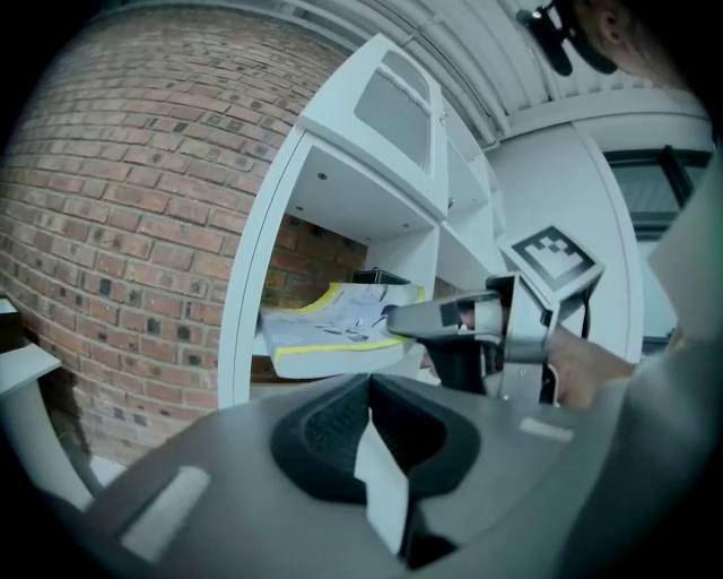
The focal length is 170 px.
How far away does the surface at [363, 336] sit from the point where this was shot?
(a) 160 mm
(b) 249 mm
(a)
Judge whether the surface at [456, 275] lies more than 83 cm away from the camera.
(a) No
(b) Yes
(a)
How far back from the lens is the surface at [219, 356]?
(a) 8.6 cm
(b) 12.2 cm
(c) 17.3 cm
(b)
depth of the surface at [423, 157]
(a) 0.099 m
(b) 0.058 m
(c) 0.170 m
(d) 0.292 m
(d)
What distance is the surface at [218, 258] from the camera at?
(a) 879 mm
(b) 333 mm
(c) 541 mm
(b)
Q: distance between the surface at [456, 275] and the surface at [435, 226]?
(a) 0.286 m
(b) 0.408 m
(b)
